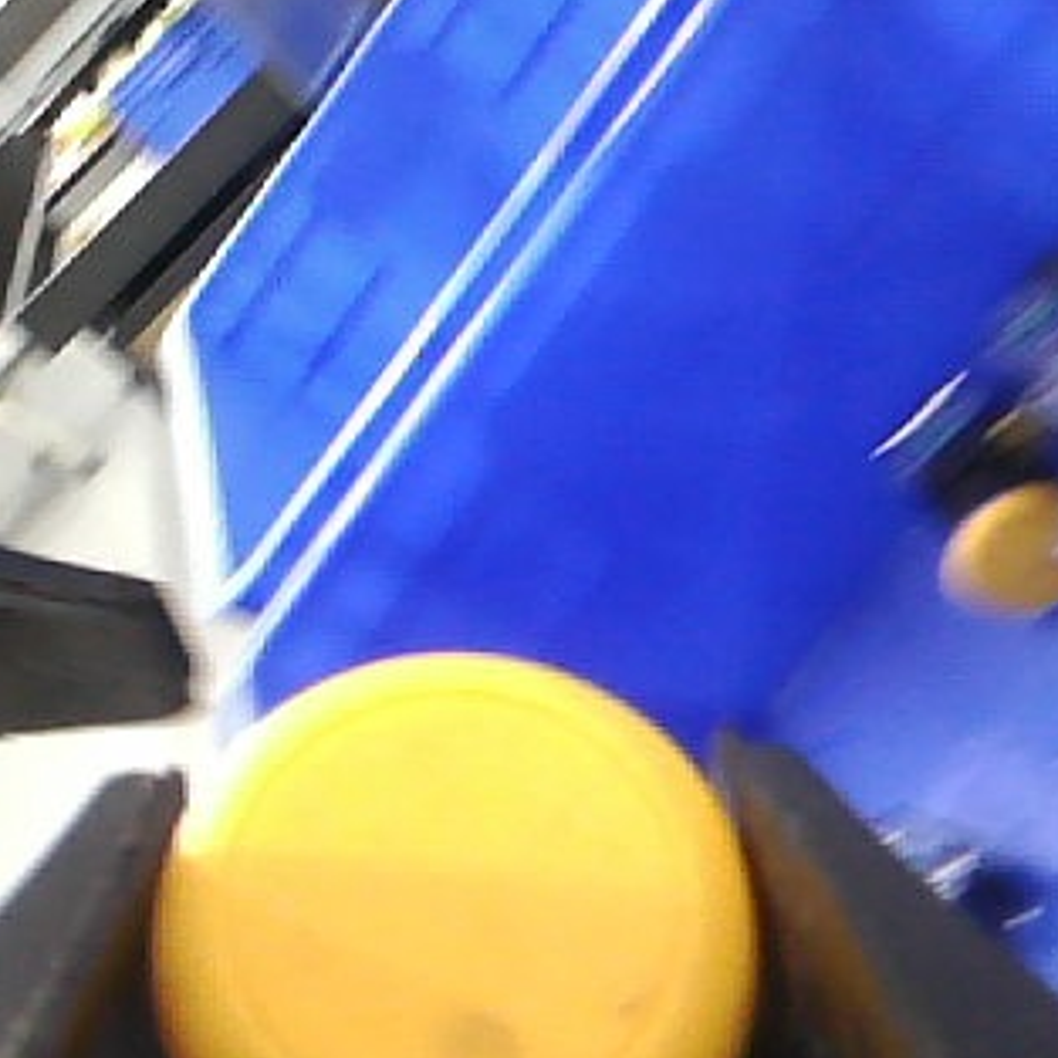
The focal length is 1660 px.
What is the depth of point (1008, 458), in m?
0.483
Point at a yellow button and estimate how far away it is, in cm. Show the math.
Location: (454, 954)
Opposite edges: (153, 956), (755, 956)
Span in pixels = 755 - 153 = 602 px
Actual span: about 3.5 cm
Distance from the camera = focal length * actual span / span in pixels = 1660 * 3.5 / 602 = 9.7 cm
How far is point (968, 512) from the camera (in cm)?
48.5
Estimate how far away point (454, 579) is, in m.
0.515
